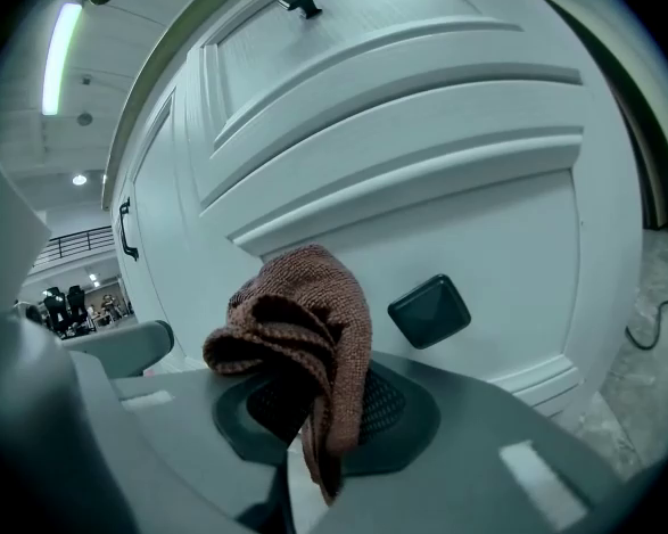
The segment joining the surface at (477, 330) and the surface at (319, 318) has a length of 91 millimetres.
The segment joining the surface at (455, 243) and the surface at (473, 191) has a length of 26 millimetres.
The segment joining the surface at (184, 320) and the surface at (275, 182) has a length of 246 millimetres.
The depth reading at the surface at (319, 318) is 87 millimetres.
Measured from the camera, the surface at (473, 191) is 63 millimetres away.
